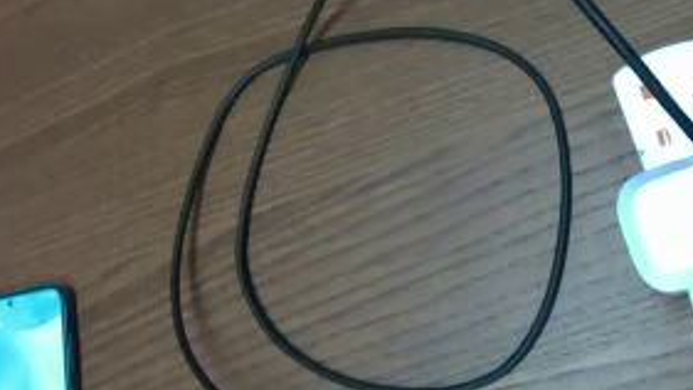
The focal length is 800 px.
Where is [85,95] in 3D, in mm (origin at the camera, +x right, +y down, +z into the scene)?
(-151, -58, 508)

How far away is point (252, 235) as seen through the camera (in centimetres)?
44.1

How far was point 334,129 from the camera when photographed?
0.433m

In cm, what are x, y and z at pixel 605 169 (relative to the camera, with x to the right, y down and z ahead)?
(12.3, -1.3, 36.6)

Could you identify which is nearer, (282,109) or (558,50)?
(558,50)

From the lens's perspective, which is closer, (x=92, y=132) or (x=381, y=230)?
(x=381, y=230)

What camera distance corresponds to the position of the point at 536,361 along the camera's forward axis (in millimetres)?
363

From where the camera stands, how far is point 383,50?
42.9 centimetres

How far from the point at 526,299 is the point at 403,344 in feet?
0.215

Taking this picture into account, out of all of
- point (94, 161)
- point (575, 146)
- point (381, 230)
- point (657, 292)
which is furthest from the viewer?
point (94, 161)

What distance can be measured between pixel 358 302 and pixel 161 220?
12.9 cm

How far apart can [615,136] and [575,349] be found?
0.335ft

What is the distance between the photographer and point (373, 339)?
40.0 cm

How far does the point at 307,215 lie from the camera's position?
16.91 inches

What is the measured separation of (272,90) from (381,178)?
84 mm

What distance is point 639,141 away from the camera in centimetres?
33.8

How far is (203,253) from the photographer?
1.482 ft

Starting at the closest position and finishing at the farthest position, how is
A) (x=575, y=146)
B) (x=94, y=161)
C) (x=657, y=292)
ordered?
(x=657, y=292)
(x=575, y=146)
(x=94, y=161)

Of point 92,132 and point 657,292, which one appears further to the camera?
point 92,132

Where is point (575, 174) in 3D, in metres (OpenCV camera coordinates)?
(0.110, -0.010, 0.372)

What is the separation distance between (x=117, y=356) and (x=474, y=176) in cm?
22.3

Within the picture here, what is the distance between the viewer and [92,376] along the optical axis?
46.7 centimetres

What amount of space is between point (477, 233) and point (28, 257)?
0.273 meters
